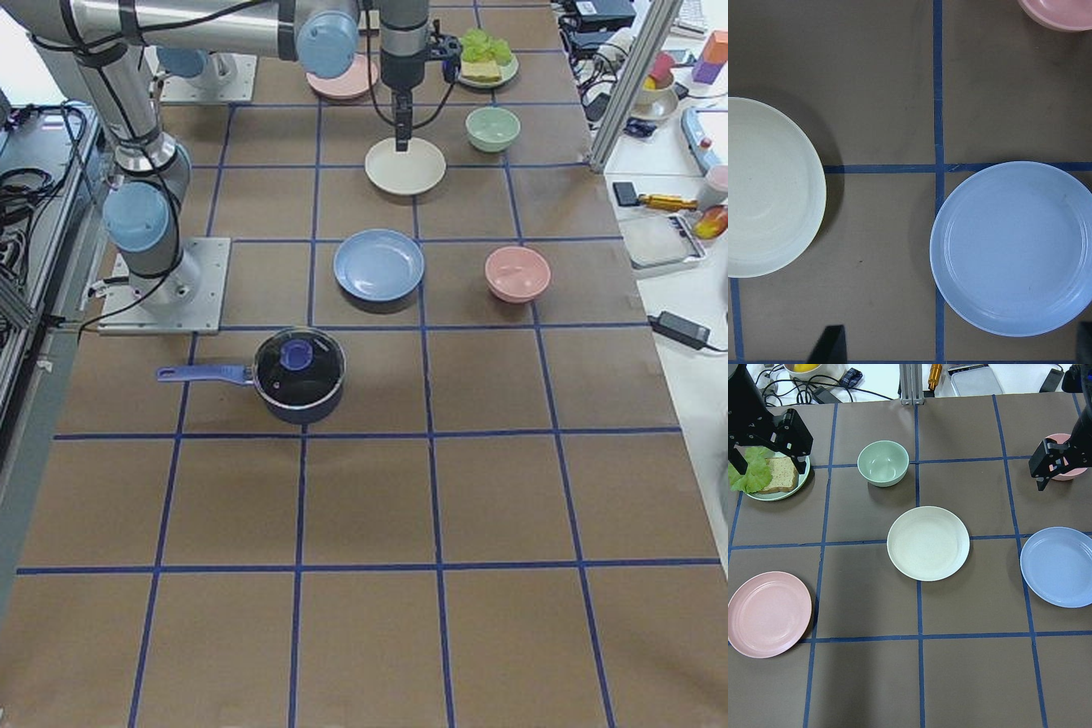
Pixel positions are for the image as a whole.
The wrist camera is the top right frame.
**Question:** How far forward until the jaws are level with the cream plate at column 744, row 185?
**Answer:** 11.2 in more.

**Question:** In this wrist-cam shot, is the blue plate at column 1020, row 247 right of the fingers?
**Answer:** yes

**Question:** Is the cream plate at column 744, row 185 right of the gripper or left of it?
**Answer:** It's left for the cream plate at column 744, row 185.

